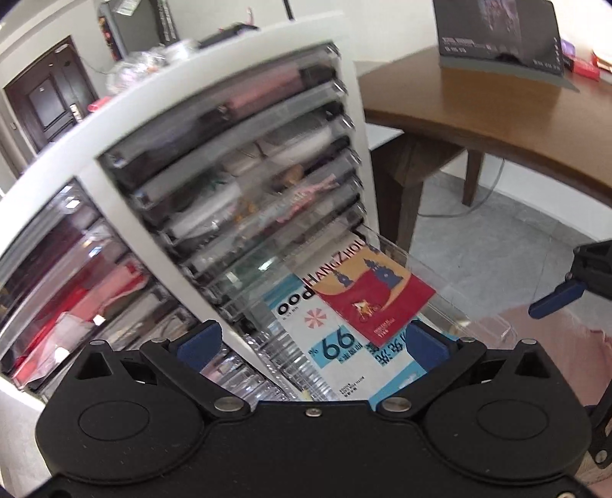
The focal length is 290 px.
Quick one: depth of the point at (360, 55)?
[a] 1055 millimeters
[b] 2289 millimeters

[a]

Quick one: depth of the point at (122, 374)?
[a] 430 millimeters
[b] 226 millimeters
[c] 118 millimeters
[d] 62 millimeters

[d]

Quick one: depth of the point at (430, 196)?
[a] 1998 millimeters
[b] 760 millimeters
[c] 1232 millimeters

[c]

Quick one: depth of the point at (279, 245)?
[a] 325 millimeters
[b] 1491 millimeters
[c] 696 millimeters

[a]

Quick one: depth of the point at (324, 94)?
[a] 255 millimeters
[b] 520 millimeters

[a]

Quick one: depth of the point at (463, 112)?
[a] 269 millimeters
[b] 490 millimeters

[a]

